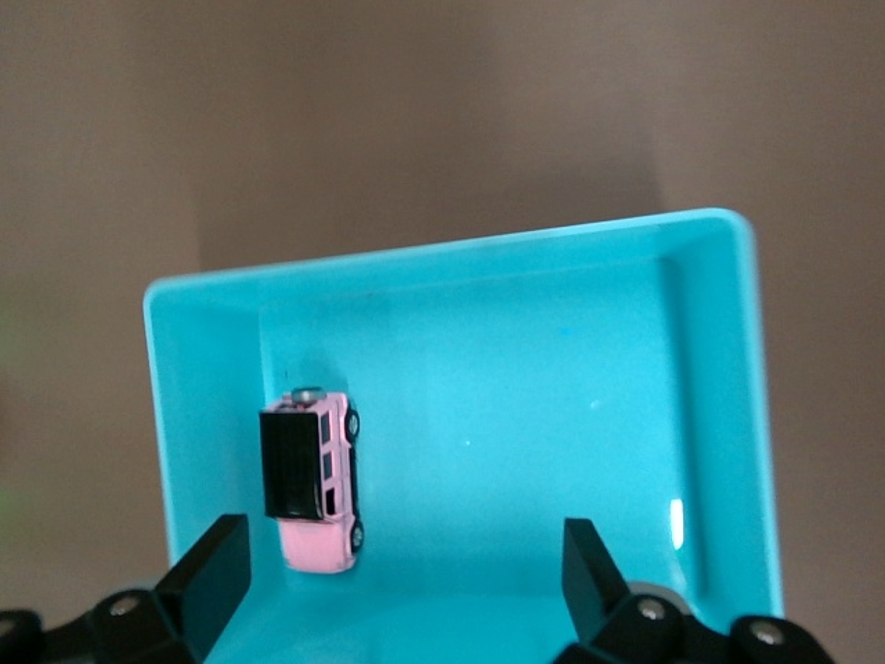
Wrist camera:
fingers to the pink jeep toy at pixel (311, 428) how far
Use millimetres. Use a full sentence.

The Euclidean distance from the gripper fingertips to the pink jeep toy is 182 millimetres.

